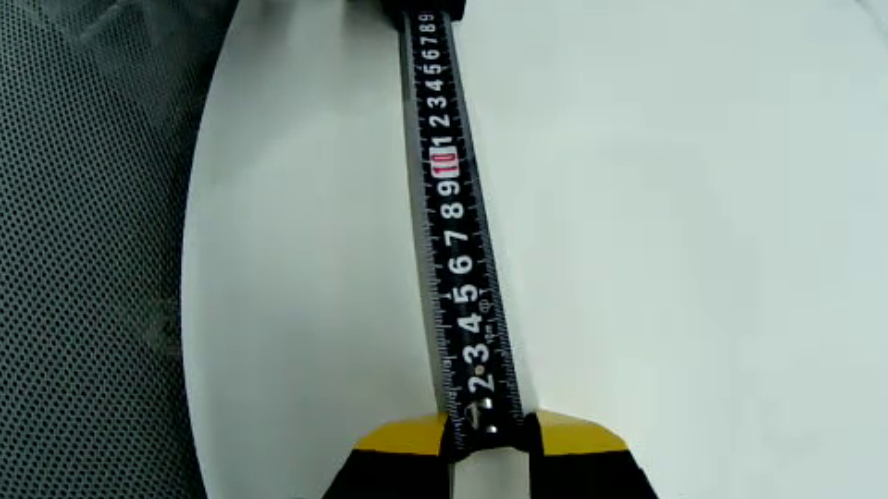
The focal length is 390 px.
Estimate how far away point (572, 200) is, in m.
0.150
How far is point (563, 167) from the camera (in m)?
0.155
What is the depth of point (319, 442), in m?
0.121
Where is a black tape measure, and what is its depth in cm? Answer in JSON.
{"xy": [478, 381], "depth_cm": 11.7}
